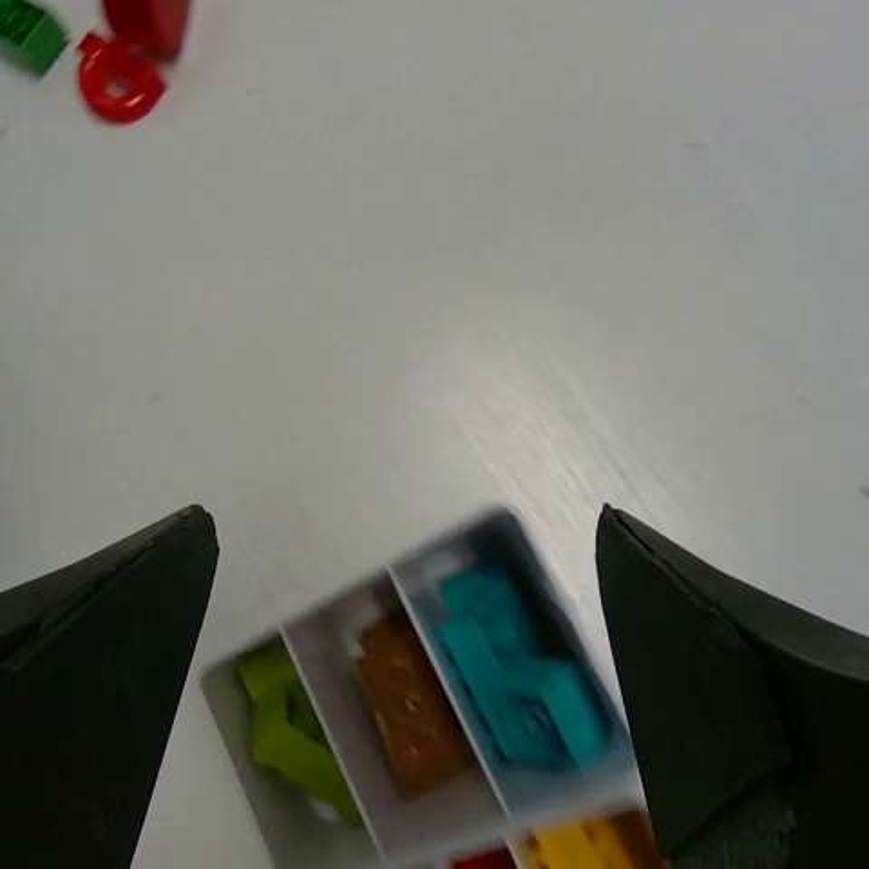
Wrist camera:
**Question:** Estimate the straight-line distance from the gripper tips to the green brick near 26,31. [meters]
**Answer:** around 0.444 meters

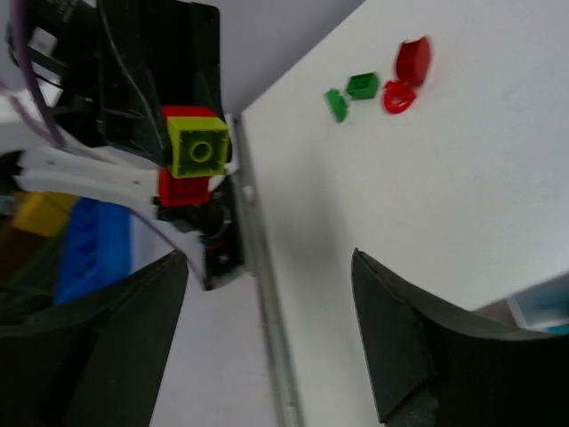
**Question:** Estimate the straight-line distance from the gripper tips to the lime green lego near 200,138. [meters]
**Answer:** around 0.094 meters

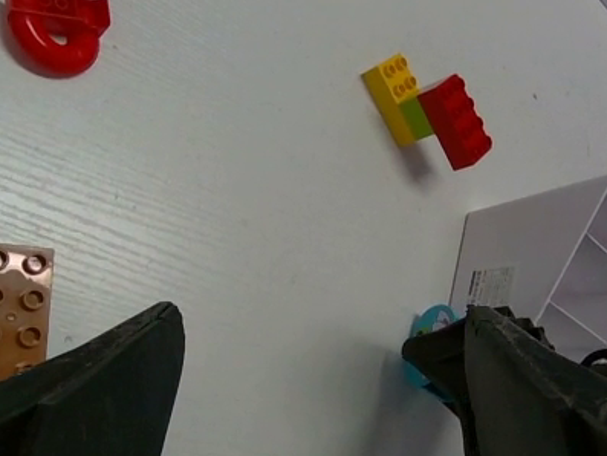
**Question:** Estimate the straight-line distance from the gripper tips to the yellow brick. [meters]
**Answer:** around 0.337 meters

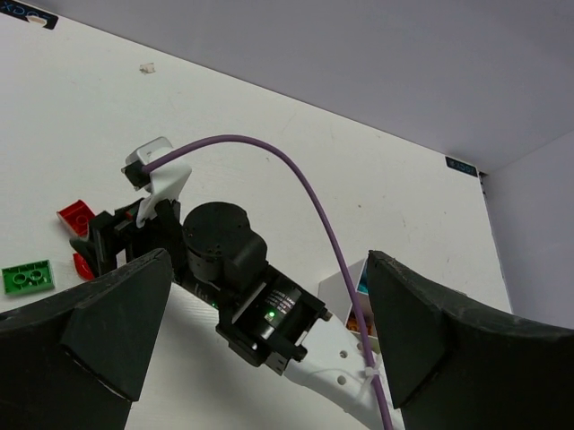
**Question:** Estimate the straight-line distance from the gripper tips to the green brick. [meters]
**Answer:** around 0.407 meters

